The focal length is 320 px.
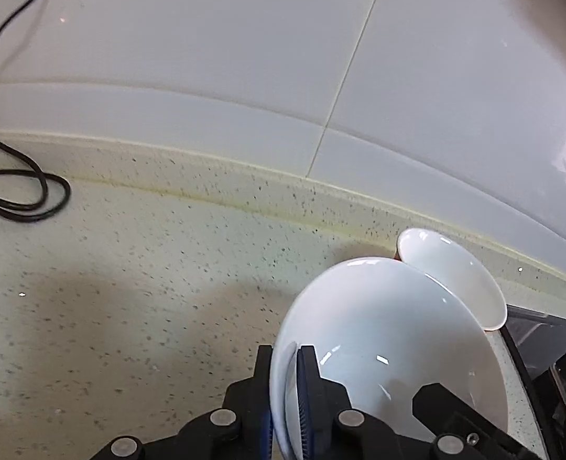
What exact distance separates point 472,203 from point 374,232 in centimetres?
12.7

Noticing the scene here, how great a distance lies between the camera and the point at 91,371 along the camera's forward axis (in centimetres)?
14.3

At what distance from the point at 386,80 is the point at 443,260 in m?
0.166

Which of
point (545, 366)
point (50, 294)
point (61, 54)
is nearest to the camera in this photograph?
point (50, 294)

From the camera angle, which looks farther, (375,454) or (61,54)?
(61,54)

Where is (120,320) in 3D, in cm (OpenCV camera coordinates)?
(-10.0, 5.3, 17.6)

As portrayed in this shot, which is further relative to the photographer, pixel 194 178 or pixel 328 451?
pixel 194 178

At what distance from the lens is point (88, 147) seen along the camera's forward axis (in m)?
0.263

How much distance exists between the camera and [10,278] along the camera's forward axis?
16.6cm

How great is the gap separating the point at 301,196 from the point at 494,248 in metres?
0.263

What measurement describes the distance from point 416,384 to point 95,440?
166 millimetres

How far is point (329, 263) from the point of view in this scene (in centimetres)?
28.1

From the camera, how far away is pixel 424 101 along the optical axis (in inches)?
10.47

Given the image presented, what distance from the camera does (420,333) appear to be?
0.475 ft

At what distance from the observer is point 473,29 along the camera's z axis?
0.219 metres

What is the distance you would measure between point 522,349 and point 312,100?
12.74 inches

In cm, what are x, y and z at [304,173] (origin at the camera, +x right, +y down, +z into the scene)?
(2.1, -5.4, 30.8)

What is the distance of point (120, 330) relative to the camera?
170 millimetres

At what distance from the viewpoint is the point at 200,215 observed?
0.930 ft

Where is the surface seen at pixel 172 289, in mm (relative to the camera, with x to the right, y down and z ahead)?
(-75, 39, 208)

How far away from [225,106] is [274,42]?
0.071 metres

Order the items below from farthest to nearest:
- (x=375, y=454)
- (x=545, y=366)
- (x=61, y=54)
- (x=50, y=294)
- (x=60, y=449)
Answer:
(x=545, y=366) → (x=61, y=54) → (x=50, y=294) → (x=60, y=449) → (x=375, y=454)

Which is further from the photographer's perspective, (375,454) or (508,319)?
(508,319)
